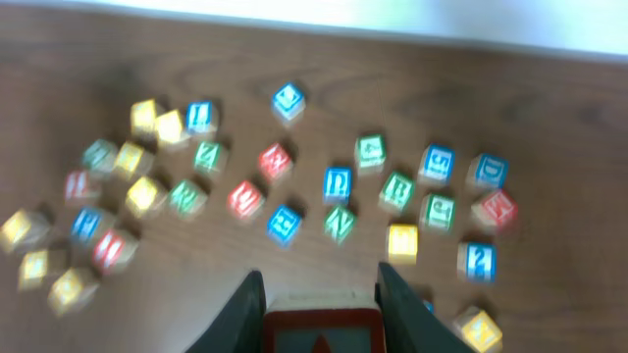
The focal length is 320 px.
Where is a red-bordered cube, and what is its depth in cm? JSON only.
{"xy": [276, 162], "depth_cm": 38.1}
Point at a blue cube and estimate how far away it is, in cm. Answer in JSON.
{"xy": [337, 182], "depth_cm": 37.0}
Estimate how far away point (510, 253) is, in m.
0.37
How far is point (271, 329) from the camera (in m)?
0.07
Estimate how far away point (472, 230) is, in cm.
37.5
